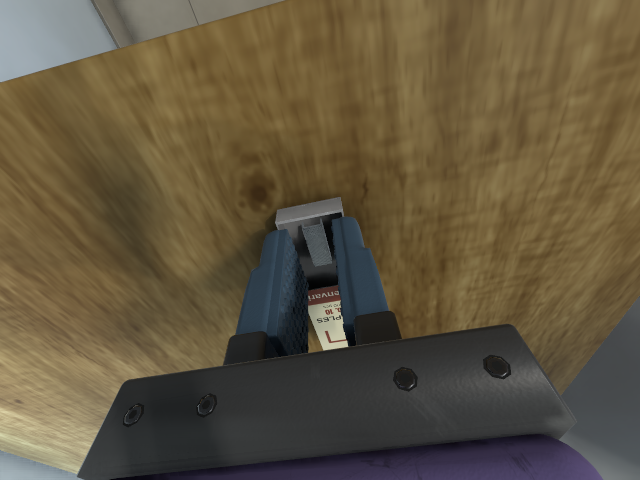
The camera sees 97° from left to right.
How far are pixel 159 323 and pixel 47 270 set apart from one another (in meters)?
0.064

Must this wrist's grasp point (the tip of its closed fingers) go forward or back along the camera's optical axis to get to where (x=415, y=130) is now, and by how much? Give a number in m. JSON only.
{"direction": "back", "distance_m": 0.023}

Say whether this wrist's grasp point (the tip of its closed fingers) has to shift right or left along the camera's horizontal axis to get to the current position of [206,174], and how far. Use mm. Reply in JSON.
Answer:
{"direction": "left", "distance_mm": 47}

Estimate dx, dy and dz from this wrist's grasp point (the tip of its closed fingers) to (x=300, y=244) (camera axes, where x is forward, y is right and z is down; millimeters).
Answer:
(9, -9, -5)

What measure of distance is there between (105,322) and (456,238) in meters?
0.214

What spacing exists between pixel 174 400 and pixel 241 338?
2.1cm

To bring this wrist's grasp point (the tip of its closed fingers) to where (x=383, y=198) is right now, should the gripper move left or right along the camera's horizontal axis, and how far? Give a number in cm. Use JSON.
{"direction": "right", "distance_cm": 2.9}

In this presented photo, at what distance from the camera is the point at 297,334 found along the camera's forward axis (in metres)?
0.100

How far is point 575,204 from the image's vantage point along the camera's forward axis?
133mm

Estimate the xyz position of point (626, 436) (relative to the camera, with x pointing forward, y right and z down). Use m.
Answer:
(0.652, 0.711, 0.456)

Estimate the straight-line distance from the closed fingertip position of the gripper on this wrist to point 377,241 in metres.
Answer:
0.033

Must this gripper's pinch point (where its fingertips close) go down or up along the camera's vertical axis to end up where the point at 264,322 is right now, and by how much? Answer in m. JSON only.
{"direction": "down", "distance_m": 0.017}

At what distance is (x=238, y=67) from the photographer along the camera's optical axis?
0.093 m

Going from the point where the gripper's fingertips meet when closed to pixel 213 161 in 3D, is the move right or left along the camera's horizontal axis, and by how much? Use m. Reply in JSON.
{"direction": "left", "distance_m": 0.042}

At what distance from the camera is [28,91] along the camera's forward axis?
9.5 centimetres

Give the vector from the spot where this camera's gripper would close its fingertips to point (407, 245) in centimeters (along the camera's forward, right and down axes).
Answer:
(1.4, 4.6, -0.4)

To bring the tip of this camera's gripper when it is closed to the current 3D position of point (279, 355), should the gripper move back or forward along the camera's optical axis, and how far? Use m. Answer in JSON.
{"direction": "back", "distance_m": 0.044}

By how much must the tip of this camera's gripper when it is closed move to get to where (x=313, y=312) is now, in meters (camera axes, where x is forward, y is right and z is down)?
(0.027, -0.003, 0.034)

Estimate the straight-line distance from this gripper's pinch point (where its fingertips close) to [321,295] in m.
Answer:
0.029

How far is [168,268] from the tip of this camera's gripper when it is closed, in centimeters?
8.2
